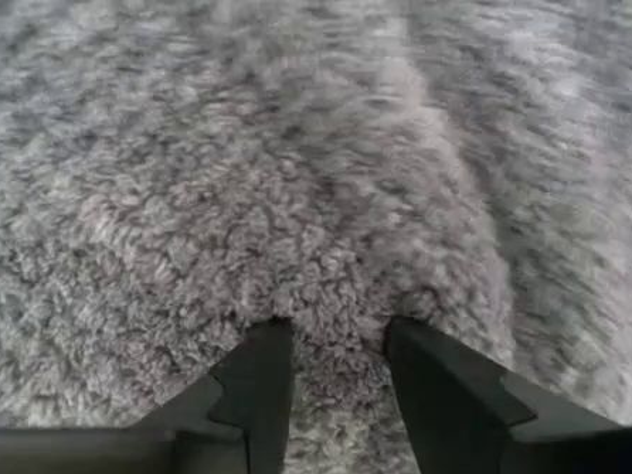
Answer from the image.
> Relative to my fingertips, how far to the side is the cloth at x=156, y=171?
left: 4.2 cm
